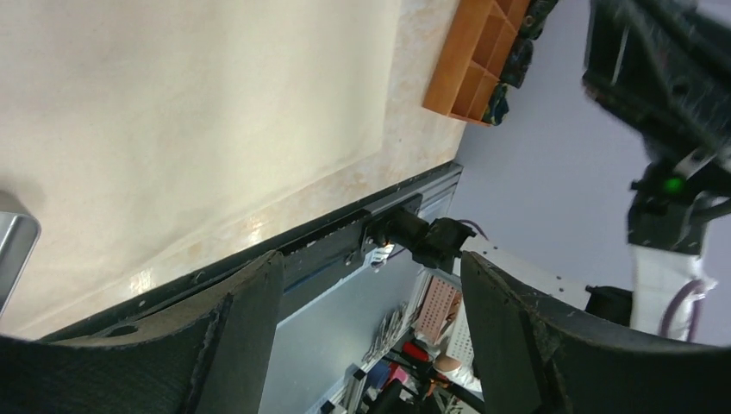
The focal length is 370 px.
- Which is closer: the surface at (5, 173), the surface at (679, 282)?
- Should be the surface at (5, 173).
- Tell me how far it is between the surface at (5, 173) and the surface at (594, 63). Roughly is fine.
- Straight line: 0.37 m.
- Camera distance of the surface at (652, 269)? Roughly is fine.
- Maybe 0.38 m.
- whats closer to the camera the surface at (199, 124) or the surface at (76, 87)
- That would be the surface at (76, 87).
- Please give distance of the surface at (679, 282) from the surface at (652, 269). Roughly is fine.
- Somewhere around 0.03 m.
